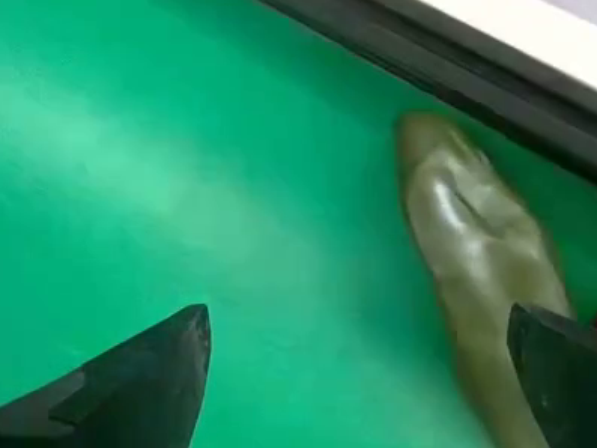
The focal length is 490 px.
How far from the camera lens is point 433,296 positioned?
162mm

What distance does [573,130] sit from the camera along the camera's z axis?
0.462 feet

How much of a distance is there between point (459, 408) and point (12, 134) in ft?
0.729

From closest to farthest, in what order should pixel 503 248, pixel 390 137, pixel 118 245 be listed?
pixel 503 248 → pixel 390 137 → pixel 118 245

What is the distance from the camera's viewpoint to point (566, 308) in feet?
0.454

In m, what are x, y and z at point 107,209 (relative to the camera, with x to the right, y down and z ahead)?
(-0.080, -0.006, 0.209)

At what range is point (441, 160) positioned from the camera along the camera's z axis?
152 mm

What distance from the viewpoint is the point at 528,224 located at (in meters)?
0.145

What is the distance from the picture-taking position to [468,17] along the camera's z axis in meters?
0.151

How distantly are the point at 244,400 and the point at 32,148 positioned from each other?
14.7 centimetres

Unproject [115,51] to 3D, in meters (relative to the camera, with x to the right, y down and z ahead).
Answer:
(-0.078, -0.073, 0.214)

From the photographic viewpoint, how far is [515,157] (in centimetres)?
15.8

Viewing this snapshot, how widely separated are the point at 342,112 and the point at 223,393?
114 millimetres

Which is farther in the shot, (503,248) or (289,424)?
(289,424)

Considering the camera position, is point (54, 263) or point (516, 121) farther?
point (54, 263)

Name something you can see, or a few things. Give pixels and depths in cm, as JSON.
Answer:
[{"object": "olive-green long vegetable", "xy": [475, 265], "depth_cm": 14.2}]

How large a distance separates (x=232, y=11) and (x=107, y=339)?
142 mm

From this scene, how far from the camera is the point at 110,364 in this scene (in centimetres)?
7.6
